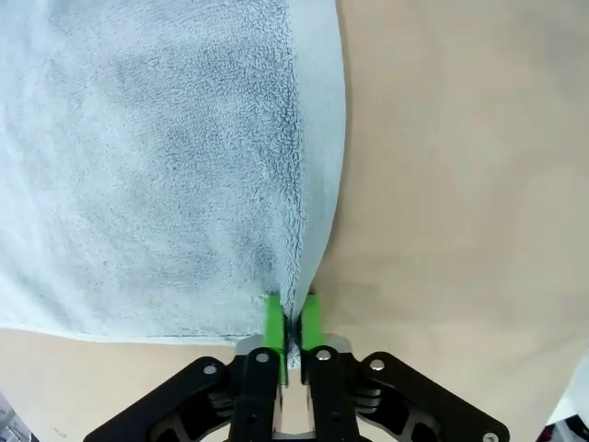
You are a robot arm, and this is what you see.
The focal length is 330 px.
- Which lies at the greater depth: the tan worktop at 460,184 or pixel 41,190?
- Pixel 41,190.
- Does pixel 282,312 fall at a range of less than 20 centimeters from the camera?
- Yes.
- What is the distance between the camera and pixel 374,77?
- 11.6 centimeters.
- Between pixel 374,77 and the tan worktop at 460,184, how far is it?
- 5.6 centimeters.
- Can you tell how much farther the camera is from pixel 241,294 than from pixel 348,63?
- 3.9 centimeters.
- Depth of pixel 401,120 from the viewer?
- 12.1 centimeters.
